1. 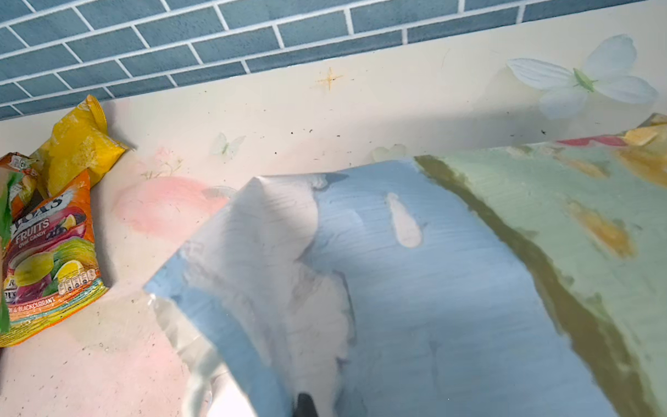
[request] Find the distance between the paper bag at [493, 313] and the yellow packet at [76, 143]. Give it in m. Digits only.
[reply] 0.518
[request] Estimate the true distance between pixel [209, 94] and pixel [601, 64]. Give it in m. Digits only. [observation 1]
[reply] 0.434
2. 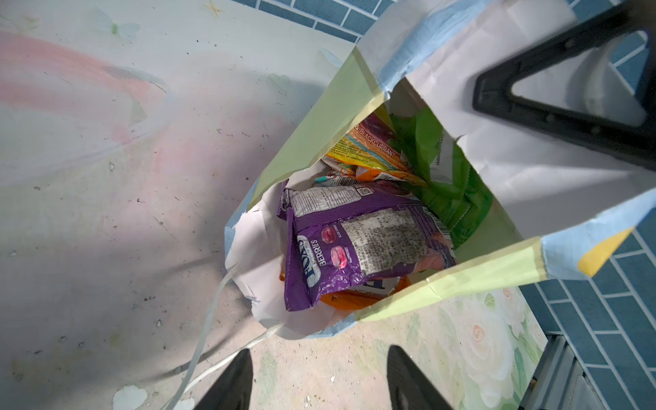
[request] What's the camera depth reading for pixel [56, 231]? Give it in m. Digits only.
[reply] 0.172
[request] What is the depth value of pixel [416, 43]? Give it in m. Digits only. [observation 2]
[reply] 0.102
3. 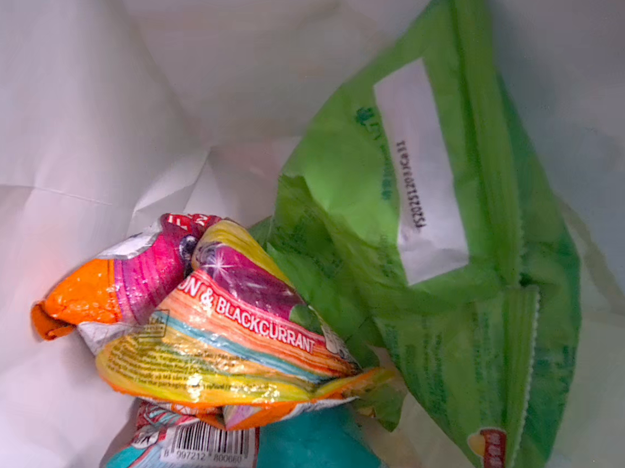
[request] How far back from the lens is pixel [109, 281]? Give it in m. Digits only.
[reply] 0.151
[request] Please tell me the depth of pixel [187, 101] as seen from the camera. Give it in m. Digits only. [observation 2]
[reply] 0.266
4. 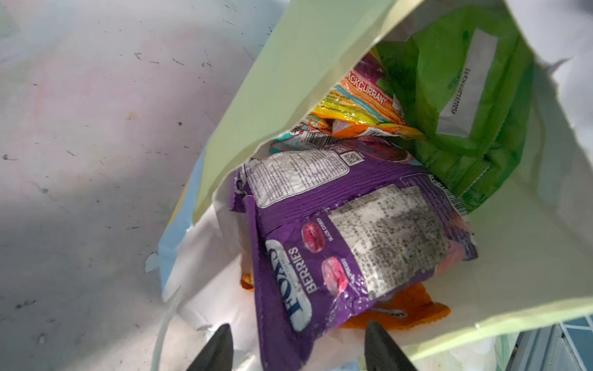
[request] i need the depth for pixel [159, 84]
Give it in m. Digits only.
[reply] 0.211
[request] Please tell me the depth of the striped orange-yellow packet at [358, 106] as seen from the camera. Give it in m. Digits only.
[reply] 0.167
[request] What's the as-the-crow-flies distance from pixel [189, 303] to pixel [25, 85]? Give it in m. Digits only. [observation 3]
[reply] 0.085
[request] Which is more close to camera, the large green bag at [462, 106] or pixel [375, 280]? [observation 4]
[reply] pixel [375, 280]
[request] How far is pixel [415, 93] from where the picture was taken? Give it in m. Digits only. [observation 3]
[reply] 0.129
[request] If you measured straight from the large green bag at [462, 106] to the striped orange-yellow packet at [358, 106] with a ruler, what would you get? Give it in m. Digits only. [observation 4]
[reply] 0.063
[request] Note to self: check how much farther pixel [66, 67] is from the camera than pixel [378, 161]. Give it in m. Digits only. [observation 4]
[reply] 0.029
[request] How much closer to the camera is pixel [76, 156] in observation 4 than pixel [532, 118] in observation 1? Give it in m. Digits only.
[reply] 0.213
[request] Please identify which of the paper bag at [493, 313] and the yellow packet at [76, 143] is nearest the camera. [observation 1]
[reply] paper bag
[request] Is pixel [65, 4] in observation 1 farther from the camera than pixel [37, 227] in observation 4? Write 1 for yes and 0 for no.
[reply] 1
